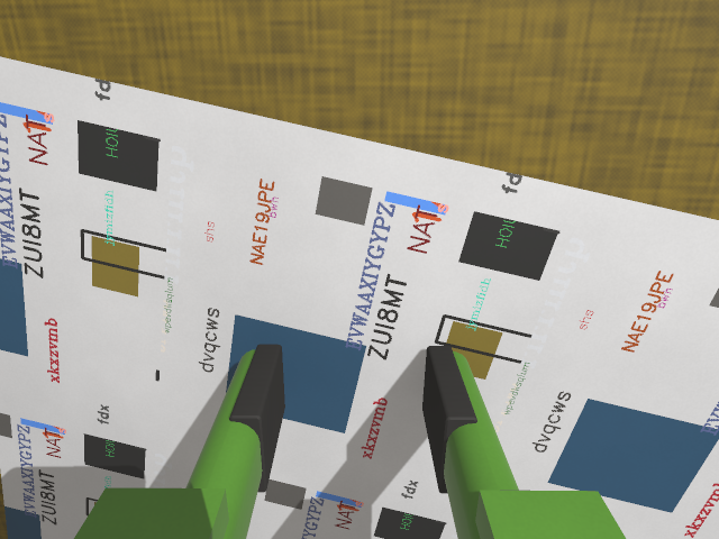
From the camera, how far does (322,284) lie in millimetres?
150

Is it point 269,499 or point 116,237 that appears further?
point 269,499

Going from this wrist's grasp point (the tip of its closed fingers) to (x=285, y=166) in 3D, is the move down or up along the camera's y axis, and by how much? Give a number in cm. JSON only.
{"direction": "up", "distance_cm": 6.6}

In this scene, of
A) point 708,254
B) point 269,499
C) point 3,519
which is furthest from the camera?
point 3,519

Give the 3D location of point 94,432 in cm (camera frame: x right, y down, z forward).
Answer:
(-10.3, 6.4, 18.3)

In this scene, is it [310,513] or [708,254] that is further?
[310,513]

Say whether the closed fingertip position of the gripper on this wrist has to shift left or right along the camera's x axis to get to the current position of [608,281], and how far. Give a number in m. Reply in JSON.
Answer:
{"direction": "right", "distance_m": 0.076}

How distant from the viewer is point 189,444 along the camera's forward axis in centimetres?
18.0

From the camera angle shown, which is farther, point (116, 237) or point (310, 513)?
point (310, 513)

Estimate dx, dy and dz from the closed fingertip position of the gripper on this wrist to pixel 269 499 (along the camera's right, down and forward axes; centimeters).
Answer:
(-3.4, 5.5, 3.1)

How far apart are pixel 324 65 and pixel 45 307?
12.7 centimetres

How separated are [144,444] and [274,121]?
0.134m

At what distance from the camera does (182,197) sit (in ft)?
0.473

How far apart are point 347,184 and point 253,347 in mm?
66

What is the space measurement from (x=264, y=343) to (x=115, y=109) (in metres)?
0.085

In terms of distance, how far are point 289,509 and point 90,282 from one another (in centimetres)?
11.4

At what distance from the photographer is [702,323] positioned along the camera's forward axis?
5.56 inches

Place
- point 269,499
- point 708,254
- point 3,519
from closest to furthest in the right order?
point 708,254 < point 269,499 < point 3,519

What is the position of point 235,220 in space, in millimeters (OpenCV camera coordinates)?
(-38, -15, 145)

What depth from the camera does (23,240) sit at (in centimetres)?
15.6

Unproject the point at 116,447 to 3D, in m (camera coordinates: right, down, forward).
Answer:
(-0.096, 0.070, 0.185)

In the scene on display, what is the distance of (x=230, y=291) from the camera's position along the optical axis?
0.506ft

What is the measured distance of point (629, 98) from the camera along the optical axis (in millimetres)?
122

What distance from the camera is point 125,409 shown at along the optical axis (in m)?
0.177

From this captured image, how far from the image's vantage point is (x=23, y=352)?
172 mm

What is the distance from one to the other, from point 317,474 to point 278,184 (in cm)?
11.1

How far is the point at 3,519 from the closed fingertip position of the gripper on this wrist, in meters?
0.180
